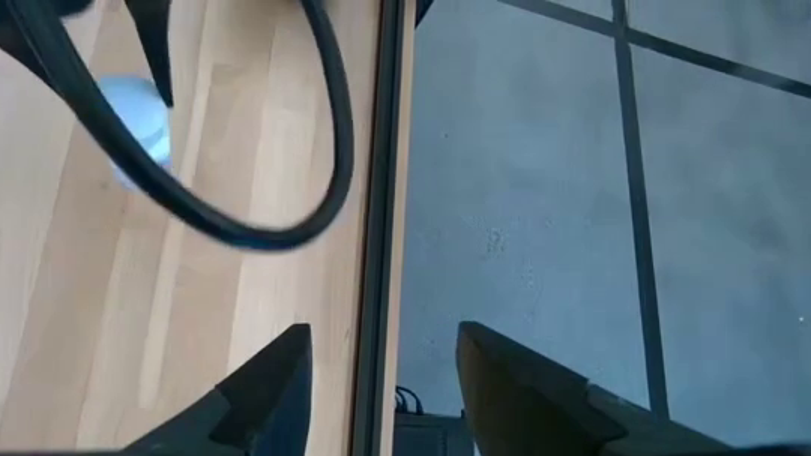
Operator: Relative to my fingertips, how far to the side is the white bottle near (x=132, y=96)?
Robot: left 12.6 cm
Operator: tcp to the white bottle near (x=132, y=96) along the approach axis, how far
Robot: 18.3 cm
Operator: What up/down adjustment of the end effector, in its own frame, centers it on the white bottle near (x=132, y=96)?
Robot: up 4.9 cm
